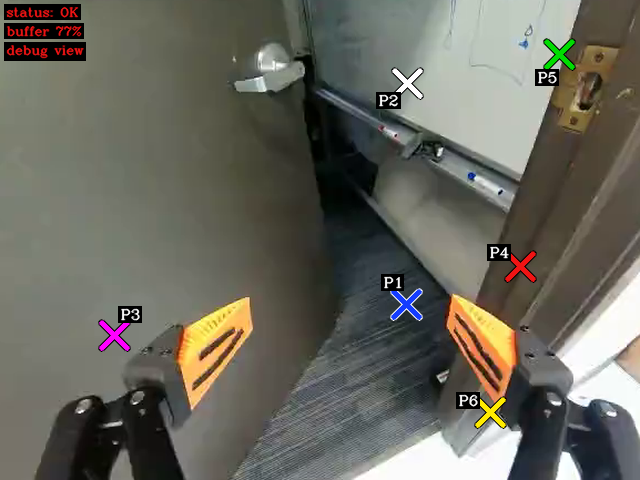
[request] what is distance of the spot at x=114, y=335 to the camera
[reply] Around 43.7 cm
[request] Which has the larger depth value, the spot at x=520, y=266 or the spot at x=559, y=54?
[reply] The spot at x=559, y=54
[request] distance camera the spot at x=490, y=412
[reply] Around 52.1 cm
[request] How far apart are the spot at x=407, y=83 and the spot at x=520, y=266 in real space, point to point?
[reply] Around 87.7 cm
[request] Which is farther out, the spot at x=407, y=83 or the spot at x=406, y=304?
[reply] The spot at x=406, y=304
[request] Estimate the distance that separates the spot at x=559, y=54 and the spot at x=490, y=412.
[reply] Around 73.8 cm
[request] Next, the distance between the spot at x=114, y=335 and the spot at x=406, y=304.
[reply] Around 108.8 cm
